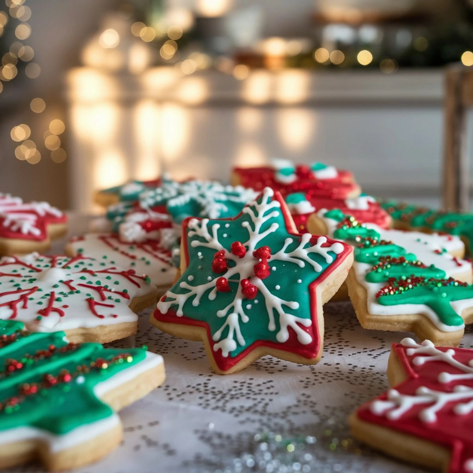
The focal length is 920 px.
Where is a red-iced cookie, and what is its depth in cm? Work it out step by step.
Pixel: (298, 179)
Edges: (232, 173), (359, 186)
Size in pixels = sqrt((359 - 232)^2 + (186 - 173)^2) = 128 px
Physical size: about 8.0 cm
Depth = focal length * physical size / size in pixels = 920 * 8.0 / 128 = 57.5 cm
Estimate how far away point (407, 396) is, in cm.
35.8
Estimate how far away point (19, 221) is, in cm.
55.5
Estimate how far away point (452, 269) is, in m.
0.467
